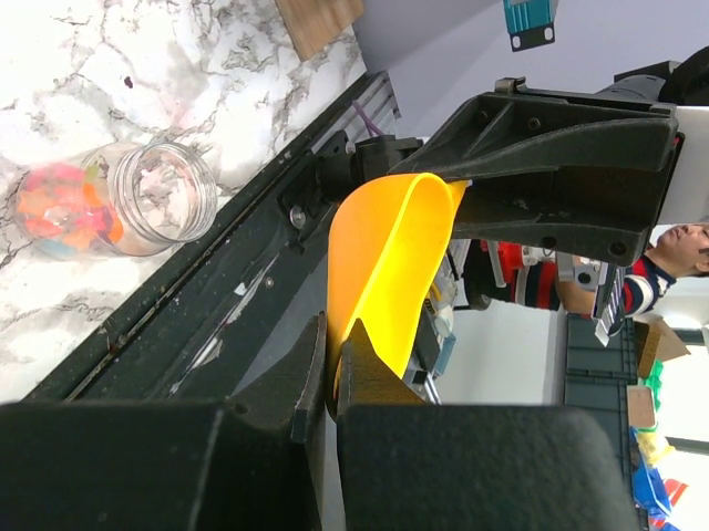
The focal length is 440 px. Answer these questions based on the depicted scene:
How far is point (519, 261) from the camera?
1.525 metres

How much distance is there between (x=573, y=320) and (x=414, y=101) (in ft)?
7.464

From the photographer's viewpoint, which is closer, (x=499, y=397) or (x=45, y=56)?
(x=45, y=56)

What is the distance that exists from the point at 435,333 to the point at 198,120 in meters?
0.674

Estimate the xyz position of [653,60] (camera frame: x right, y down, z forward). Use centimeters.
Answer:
(45.2, -32.3, 65.8)

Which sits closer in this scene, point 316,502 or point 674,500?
point 316,502

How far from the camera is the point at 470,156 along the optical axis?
0.688 ft

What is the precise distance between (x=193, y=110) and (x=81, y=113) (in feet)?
0.371

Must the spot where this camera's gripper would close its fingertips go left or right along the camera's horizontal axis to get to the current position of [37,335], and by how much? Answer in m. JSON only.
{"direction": "left", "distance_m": 0.221}

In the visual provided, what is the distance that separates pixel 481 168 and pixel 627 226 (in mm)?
79

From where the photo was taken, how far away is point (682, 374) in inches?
89.86

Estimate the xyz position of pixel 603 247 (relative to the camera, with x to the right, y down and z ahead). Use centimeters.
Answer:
(12.3, -1.2, 21.7)

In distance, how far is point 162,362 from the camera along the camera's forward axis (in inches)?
15.38

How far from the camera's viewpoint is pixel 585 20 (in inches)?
25.36

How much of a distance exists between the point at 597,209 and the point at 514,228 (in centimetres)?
4.5

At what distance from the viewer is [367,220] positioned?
6.29 inches

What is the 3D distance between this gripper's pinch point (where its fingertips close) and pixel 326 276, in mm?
473

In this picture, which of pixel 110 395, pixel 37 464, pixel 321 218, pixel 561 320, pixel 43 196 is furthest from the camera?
pixel 561 320

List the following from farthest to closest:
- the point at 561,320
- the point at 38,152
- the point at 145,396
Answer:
the point at 561,320
the point at 145,396
the point at 38,152

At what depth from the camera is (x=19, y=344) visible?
29.5cm

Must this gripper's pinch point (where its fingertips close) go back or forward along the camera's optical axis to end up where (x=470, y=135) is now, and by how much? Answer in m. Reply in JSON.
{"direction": "forward", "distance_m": 0.081}

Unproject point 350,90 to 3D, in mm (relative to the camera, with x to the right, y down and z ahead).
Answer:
(-12, -294, 703)

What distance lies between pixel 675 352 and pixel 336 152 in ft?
8.113

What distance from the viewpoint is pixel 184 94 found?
0.419 m

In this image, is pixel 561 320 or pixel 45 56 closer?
pixel 45 56

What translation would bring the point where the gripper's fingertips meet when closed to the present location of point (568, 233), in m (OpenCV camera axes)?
(0.114, -0.038, 0.071)

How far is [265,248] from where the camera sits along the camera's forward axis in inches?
20.24
